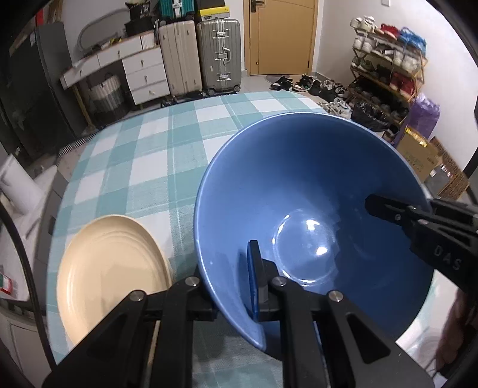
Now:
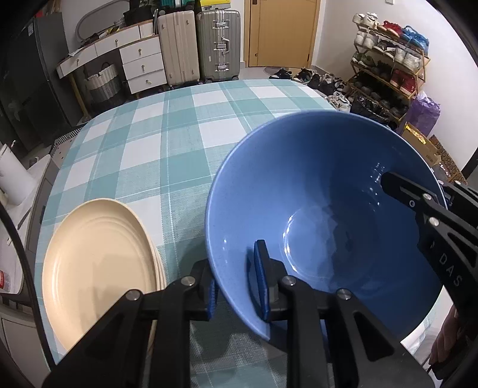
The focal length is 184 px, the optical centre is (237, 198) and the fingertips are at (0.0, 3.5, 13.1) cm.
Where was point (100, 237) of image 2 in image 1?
[114, 250]
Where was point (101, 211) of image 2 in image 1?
[114, 226]
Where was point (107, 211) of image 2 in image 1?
[120, 226]
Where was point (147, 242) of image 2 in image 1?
[160, 256]
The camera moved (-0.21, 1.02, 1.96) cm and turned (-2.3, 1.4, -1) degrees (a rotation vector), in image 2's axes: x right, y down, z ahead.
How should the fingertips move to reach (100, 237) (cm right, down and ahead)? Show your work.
Same point in image 1: (114, 250)
Lens distortion: too large to triangulate
Depth ≈ 17.5 cm
Right of the camera ≈ -16.6 cm
Down from the camera ≈ 4.7 cm
From the fingertips = (right, down, depth) − fingertips = (-16.6, 4.7, 17.5) − (0.0, 3.5, 13.1) = (-16.6, 1.2, 4.4) cm
Would the fingertips close on that exact spot? no
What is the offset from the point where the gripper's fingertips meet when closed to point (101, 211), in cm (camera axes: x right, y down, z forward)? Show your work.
Same point in image 1: (114, 226)
Lens distortion: too large to triangulate
Depth ≈ 18.0 cm
Right of the camera ≈ -16.7 cm
Down from the camera ≈ 1.6 cm
From the fingertips = (right, down, depth) − fingertips = (-16.7, 1.6, 18.0) − (0.0, 3.5, 13.1) = (-16.7, -1.9, 4.9) cm
Would the fingertips close on that exact spot? no
